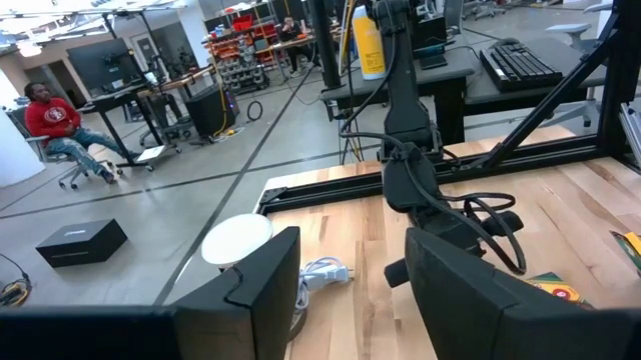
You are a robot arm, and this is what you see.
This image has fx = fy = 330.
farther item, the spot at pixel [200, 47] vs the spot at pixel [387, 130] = spot at pixel [200, 47]
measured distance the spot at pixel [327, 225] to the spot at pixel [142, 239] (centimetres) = 245.1
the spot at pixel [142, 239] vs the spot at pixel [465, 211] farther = spot at pixel [142, 239]
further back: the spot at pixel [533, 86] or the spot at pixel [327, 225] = spot at pixel [533, 86]
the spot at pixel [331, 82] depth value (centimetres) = 108.7
